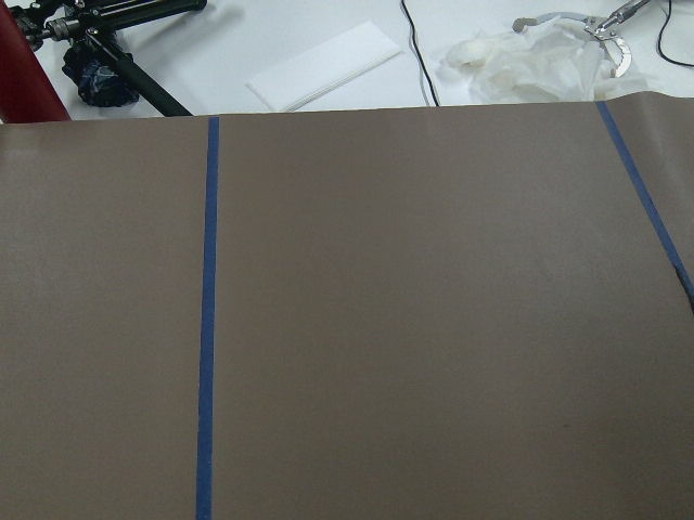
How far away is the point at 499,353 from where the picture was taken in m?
0.393

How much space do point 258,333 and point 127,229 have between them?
14.9 centimetres

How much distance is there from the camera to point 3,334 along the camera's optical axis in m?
0.380

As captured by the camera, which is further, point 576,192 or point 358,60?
point 358,60

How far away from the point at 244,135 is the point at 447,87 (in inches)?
12.65

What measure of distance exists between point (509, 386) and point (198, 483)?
0.233m

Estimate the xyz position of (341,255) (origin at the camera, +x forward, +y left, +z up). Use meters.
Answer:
(0.428, 0.006, 0.006)

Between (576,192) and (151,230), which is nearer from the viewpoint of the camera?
(151,230)

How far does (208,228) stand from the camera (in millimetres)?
432

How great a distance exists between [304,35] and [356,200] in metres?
0.374

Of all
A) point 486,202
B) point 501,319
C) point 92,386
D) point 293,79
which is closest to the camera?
point 92,386

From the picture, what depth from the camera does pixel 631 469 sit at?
0.358 meters

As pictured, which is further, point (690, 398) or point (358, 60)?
point (358, 60)

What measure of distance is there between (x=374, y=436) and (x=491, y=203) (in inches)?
9.23

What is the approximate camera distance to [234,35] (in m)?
0.702

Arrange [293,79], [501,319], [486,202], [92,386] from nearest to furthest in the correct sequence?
[92,386], [501,319], [486,202], [293,79]

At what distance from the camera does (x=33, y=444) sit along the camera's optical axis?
344mm

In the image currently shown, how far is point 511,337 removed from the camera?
1.313ft

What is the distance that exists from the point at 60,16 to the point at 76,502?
53.7 cm

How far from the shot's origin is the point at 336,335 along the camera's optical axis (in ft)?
1.291

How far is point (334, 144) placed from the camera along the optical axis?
0.484 meters

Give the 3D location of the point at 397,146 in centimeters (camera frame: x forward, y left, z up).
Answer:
(48.7, -4.8, 11.2)

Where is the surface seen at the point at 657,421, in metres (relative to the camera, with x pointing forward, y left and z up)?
(0.375, -0.231, -0.119)
